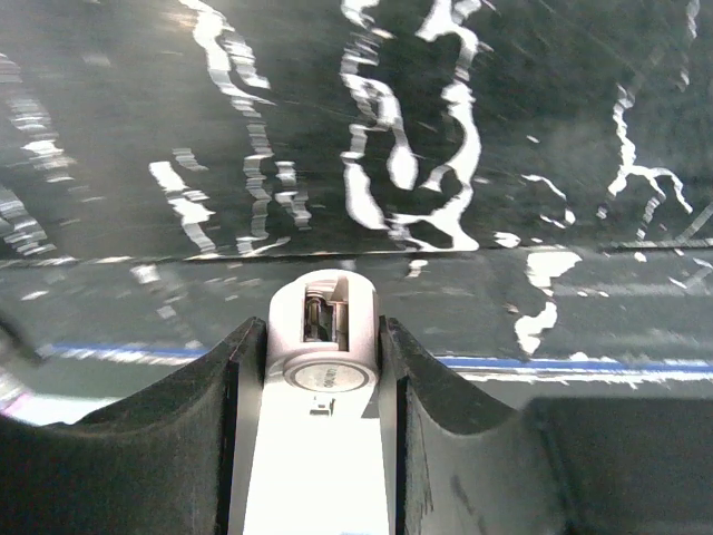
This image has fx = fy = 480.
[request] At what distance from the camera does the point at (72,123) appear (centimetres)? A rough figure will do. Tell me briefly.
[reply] The z-distance from the camera to the point at (72,123) is 15 cm.
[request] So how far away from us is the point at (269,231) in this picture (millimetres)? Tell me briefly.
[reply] From where the picture was taken, the point at (269,231) is about 175 mm away.
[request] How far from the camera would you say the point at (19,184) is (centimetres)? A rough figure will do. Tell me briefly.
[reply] The camera is separated from the point at (19,184) by 18 cm.
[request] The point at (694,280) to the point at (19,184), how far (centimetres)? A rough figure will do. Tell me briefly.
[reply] The point at (694,280) and the point at (19,184) are 24 cm apart.
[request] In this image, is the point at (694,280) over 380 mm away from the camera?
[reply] no
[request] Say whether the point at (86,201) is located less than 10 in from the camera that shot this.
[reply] yes
